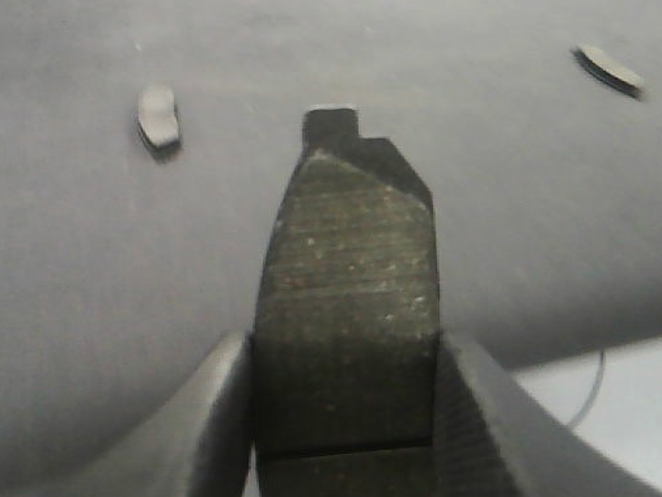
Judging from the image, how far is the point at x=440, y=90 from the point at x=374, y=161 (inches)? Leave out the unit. 23.8
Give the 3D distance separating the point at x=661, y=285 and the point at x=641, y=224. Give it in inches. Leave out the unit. 2.5
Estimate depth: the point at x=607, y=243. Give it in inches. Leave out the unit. 21.3
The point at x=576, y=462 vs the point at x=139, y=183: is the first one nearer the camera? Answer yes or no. Yes.
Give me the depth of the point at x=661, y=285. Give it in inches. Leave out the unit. 20.6
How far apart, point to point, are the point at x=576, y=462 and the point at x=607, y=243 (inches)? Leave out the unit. 20.0
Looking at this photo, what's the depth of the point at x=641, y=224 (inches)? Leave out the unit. 22.0
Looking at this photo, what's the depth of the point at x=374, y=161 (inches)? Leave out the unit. 4.9
